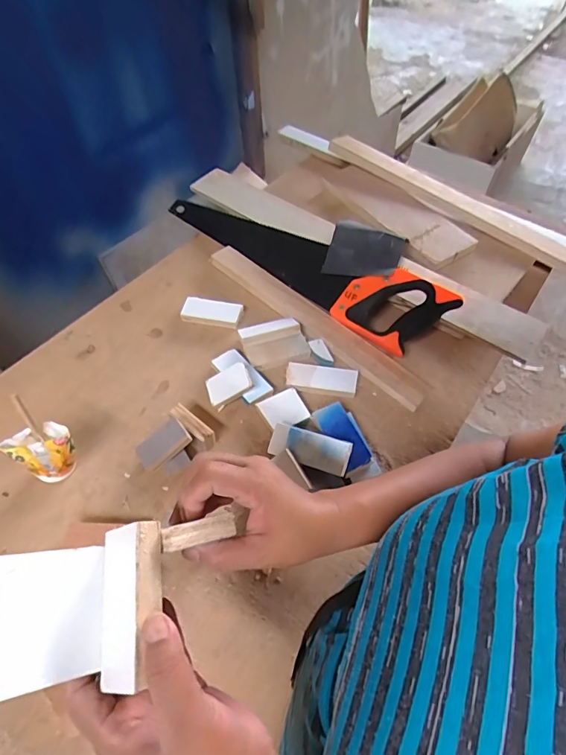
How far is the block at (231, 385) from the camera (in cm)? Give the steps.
Edges: (208, 397), (248, 373)
Physical span ≈ 6.0 cm
Span in the image = √((248 − 208)² + (397 − 373)²) = 47 px
Focal length ≈ 430 px
Depth = focal length × physical span / span in the image = 430 × 6.0 / 47 = 54.9 cm
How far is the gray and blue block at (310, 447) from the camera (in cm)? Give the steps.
Edges: (271, 437), (349, 461)
Physical span ≈ 9.4 cm
Span in the image = √((349 − 271)² + (461 − 437)²) = 82 px
Depth = focal length × physical span / span in the image = 430 × 9.4 / 82 = 49.3 cm
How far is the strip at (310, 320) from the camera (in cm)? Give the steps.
Edges: (218, 250), (422, 401)
Physical span ≈ 37.5 cm
Span in the image = √((422 − 218)² + (401 − 250)²) = 254 px
Depth = focal length × physical span / span in the image = 430 × 37.5 / 254 = 63.5 cm
